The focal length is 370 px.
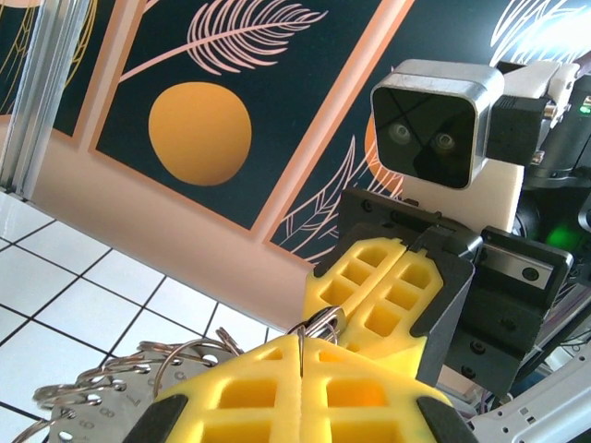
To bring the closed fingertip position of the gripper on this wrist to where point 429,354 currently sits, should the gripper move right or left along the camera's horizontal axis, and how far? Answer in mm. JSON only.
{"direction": "right", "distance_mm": 47}

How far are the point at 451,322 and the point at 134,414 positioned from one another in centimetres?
11.4

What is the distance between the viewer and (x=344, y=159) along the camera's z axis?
2.071 feet

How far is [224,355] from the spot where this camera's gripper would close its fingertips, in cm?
2.6

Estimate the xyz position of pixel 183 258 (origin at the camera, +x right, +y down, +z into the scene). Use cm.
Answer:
(-21.4, 6.9, 70.9)

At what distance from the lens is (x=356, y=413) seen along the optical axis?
60 mm

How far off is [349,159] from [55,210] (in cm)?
55.3

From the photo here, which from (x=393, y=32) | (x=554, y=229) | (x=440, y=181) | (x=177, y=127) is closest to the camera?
(x=440, y=181)

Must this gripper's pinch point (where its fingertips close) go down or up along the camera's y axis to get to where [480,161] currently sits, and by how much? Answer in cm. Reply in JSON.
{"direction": "up", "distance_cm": 5.8}

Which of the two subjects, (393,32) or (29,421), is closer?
(29,421)

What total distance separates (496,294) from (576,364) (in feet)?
1.171

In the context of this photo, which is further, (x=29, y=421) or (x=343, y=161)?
(x=343, y=161)

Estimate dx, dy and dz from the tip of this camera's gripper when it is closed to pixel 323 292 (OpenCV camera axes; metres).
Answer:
(0.010, -0.008, 0.046)

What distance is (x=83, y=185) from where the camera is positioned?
66.5cm

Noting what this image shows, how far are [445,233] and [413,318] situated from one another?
0.151ft

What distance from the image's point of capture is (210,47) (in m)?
0.572

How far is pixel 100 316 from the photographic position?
487 mm

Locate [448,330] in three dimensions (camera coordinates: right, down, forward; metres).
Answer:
(0.058, 0.040, 0.137)

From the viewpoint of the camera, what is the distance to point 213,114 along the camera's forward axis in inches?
24.09

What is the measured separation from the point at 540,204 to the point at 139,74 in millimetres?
593

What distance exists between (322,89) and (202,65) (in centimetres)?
19.6

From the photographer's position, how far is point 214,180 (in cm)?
65.5

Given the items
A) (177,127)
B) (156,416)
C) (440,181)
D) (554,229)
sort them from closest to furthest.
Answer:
(156,416) → (440,181) → (554,229) → (177,127)

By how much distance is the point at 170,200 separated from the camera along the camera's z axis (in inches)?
26.28

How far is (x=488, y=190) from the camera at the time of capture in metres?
0.152

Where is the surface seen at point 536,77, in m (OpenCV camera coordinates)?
(0.089, -0.054, 0.133)
